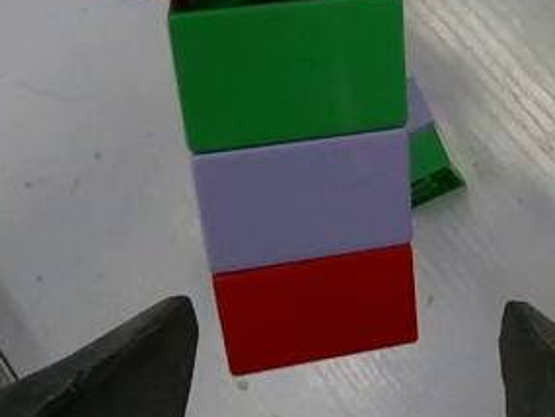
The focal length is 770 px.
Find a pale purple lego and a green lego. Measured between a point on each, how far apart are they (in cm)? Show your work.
Pale purple lego: pixel (293, 201), depth ≈ 11.2 cm
Green lego: pixel (271, 69), depth ≈ 10.3 cm
Offset across the image ≈ 1.8 cm
Depth offset = 11.2 - 10.3 = 0.9 cm
Distance = √(offset across the image² + depth offset²) = √(1.8² + 0.9²) = 2.0 cm
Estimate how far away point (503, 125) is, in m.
0.296
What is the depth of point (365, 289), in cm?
12.0
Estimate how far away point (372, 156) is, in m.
0.111
